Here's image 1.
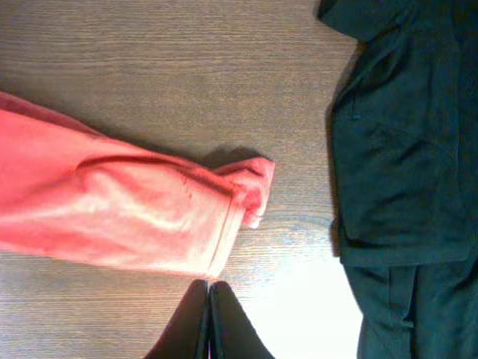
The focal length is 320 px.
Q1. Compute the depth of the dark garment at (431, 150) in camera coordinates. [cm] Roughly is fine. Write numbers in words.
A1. Thirty-six centimetres

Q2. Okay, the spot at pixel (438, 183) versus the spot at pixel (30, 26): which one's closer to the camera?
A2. The spot at pixel (30, 26)

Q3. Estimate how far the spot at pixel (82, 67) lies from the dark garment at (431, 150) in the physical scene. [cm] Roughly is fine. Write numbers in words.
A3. Thirty-eight centimetres

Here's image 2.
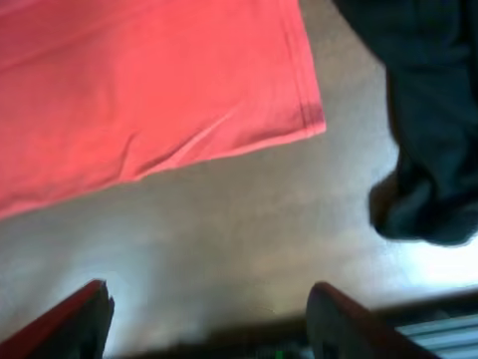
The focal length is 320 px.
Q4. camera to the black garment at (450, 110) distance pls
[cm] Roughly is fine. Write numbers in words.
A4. Twenty-five centimetres

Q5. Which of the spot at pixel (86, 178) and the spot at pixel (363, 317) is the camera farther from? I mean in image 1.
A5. The spot at pixel (363, 317)

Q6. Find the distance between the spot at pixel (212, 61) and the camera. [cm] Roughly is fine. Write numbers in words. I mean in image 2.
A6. Twenty-six centimetres

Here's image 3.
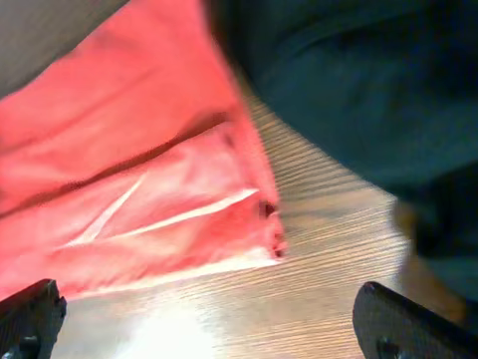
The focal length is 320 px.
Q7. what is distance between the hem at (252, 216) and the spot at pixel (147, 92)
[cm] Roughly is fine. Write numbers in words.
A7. Eleven centimetres

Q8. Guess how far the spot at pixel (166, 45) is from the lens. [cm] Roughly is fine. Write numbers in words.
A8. Twenty centimetres

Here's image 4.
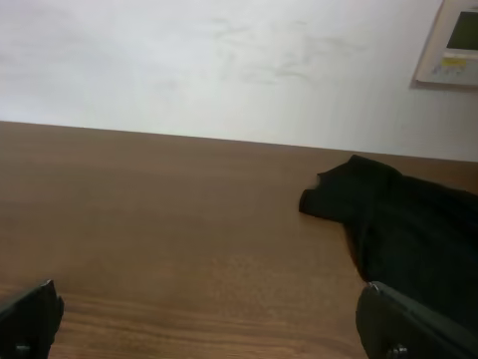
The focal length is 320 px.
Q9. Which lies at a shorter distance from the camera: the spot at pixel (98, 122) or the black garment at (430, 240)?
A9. The black garment at (430, 240)

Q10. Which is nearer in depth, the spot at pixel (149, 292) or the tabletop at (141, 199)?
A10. The spot at pixel (149, 292)

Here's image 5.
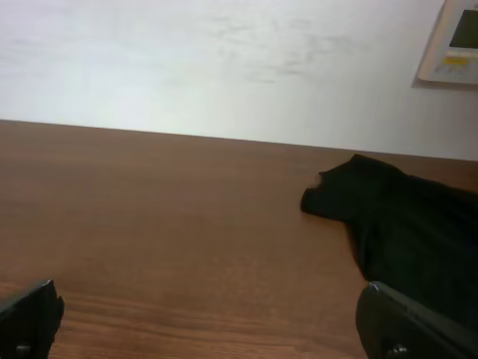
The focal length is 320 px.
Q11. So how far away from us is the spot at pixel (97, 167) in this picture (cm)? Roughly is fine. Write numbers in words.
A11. Forty-seven centimetres

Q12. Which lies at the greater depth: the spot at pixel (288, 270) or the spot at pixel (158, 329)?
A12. The spot at pixel (288, 270)

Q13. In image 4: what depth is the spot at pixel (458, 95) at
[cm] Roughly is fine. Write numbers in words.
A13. Sixty centimetres

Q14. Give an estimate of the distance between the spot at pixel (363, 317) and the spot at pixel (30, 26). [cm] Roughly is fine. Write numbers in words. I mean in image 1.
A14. Forty-seven centimetres

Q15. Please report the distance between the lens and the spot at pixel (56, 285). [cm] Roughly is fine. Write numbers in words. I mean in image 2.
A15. Thirty-five centimetres

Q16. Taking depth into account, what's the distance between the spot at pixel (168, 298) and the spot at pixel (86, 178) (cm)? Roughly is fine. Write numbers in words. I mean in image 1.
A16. Sixteen centimetres

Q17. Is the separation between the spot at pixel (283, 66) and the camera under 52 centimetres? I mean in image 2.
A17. Yes

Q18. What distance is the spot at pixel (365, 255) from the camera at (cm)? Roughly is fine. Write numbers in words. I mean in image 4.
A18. Thirty-six centimetres

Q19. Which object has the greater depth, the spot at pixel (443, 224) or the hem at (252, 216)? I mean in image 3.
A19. The hem at (252, 216)

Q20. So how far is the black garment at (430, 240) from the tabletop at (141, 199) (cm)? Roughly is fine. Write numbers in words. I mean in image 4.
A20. Thirty-five centimetres

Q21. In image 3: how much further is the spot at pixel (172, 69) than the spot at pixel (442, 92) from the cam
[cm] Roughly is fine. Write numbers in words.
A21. Six centimetres

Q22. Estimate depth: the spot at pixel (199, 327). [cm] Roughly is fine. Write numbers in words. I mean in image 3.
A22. Twenty-five centimetres

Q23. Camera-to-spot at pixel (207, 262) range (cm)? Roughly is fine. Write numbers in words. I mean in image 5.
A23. Thirty-three centimetres

